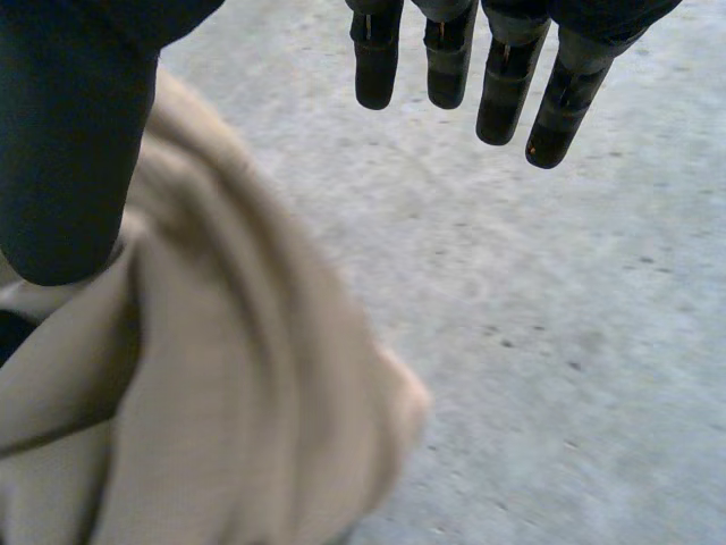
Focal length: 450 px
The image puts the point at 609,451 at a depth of 0.457 meters.
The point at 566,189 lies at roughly 0.534 meters from the camera.
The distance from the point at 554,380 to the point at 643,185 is 0.250 meters.
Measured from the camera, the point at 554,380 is 0.486 meters away.
